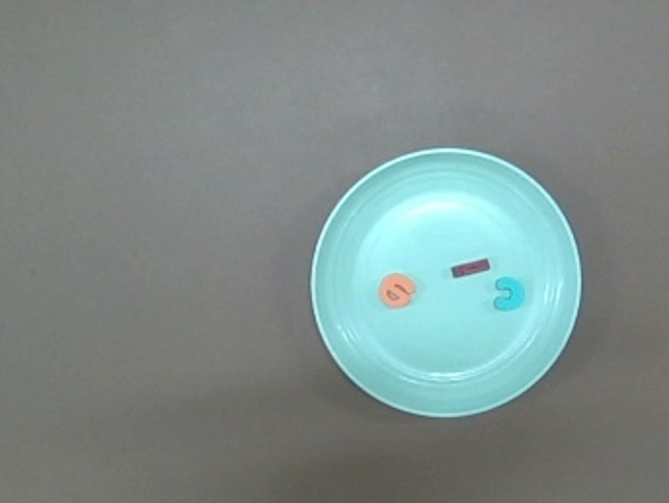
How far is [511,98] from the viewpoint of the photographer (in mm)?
562

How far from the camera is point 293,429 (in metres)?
0.584

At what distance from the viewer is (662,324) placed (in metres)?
0.565

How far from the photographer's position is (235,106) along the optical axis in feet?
1.881

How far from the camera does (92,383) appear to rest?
23.25 inches

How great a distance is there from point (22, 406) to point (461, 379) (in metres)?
0.330

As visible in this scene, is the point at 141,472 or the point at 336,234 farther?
the point at 141,472

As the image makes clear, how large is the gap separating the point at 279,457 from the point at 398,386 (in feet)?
0.353

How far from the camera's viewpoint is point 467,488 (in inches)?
22.83

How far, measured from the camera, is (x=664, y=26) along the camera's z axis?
55.2 centimetres

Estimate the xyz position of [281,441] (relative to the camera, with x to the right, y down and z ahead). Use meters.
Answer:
(-0.039, 0.145, 0.585)

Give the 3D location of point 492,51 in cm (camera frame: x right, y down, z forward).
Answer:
(11.9, -15.1, 56.1)

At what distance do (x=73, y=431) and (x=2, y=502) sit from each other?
0.076 metres

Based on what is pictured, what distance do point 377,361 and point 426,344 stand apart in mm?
39

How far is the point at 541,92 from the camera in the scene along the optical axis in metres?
0.560

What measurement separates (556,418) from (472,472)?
0.256ft

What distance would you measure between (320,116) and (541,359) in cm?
24.5

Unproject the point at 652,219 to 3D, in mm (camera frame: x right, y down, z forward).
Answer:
(246, -25, 561)

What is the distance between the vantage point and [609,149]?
0.560 metres
